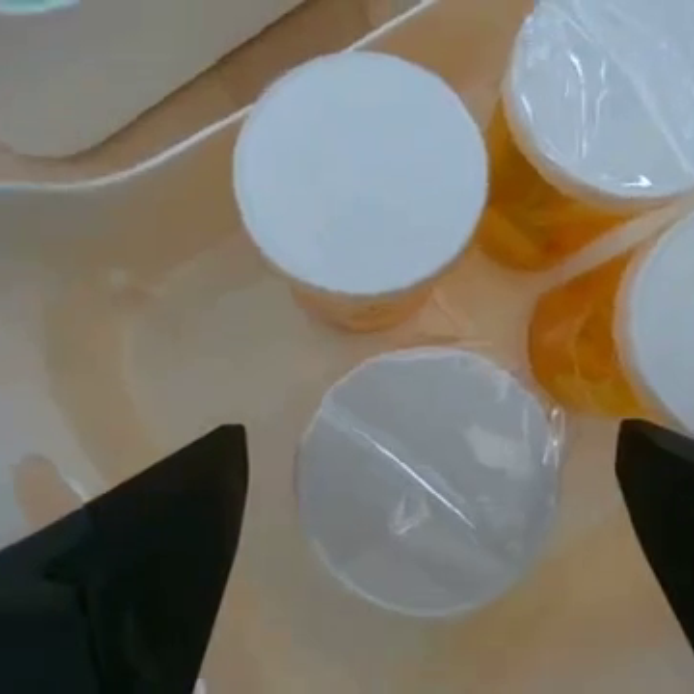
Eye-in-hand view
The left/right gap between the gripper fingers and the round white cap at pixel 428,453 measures 0.002 metres left.
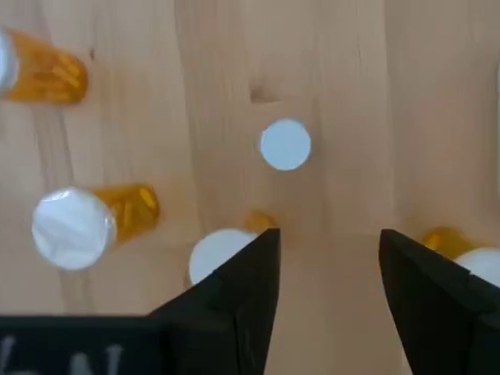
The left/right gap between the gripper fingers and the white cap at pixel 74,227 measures 0.131 metres left.
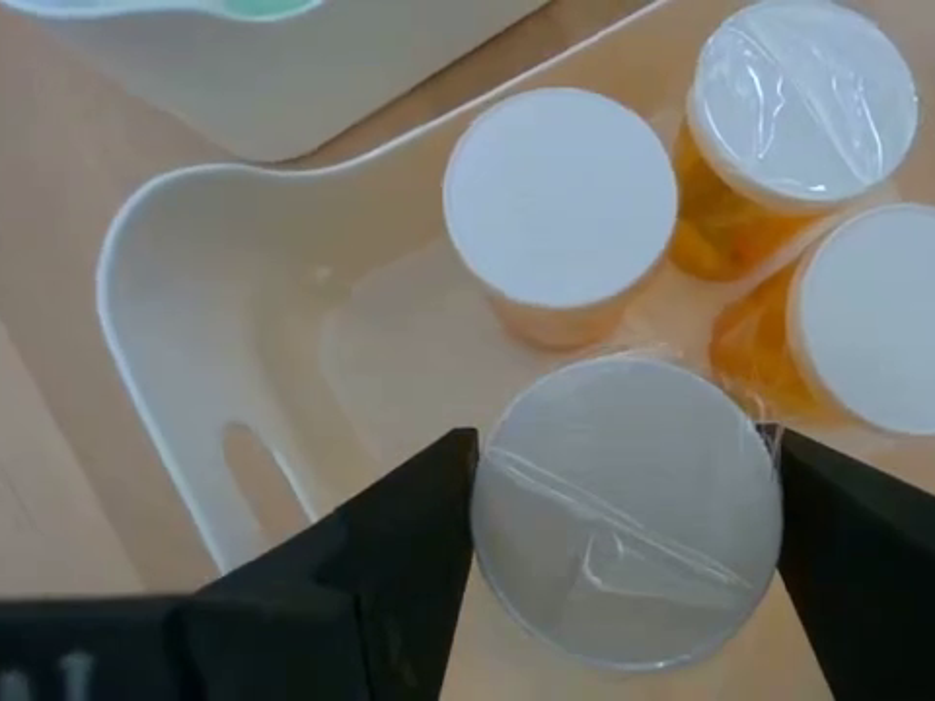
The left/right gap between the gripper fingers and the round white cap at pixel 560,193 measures 0.011 metres left.
